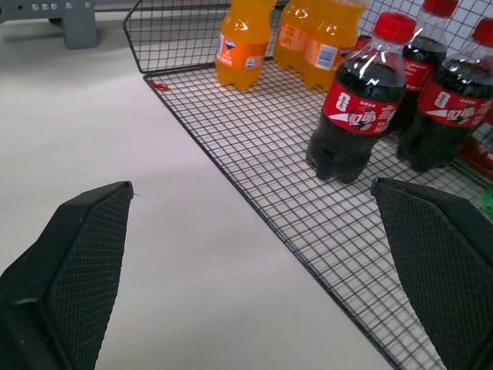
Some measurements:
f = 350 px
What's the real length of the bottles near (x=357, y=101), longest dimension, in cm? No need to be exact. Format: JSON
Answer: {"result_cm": 15}
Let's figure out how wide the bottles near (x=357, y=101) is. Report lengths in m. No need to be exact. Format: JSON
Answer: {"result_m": 0.06}
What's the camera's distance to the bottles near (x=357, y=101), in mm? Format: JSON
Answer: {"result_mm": 299}
